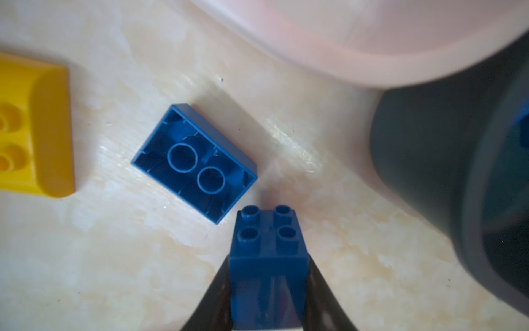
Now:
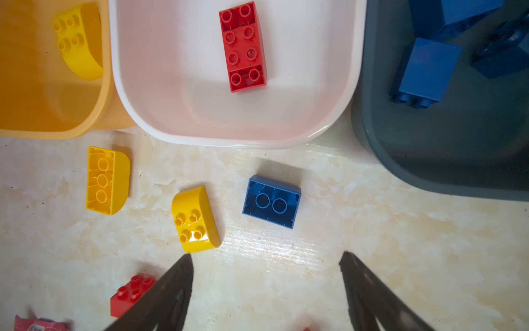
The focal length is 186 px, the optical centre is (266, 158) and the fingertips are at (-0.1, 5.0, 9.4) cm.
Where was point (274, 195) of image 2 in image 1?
[209, 158]
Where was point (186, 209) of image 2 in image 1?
out of view
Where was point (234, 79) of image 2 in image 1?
out of view
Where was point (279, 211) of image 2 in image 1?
[207, 188]
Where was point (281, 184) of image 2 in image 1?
[229, 146]
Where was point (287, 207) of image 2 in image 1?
[224, 187]
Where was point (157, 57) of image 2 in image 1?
out of view
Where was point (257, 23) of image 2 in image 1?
out of view
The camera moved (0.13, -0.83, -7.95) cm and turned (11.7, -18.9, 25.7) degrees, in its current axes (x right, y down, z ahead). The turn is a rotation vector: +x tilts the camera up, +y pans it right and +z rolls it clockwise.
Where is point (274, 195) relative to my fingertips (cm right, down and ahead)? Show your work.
Same point in image 1: (209, 158)
Lens distortion: small, but non-square pixels can throw off triangulation
Depth: about 17.1 cm
Right of the camera: about 0.7 cm
Down from the camera: about 3.2 cm
From the fingertips = (right, down, depth) - fingertips = (0.7, 3.2, 17.1) - (-0.1, 5.0, 9.4) = (0.8, -1.8, 7.7) cm
Between the fingers? no
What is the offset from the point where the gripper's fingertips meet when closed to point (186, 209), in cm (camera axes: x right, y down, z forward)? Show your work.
Same point in image 1: out of view, so can't triangulate
Depth: about 18.4 cm
Right of the camera: about -8.0 cm
Down from the camera: about 4.7 cm
From the fingertips = (right, down, depth) - fingertips = (-8.0, 4.7, 18.4) - (-0.1, 5.0, 9.4) = (-7.9, -0.3, 9.0) cm
Between the fingers? no
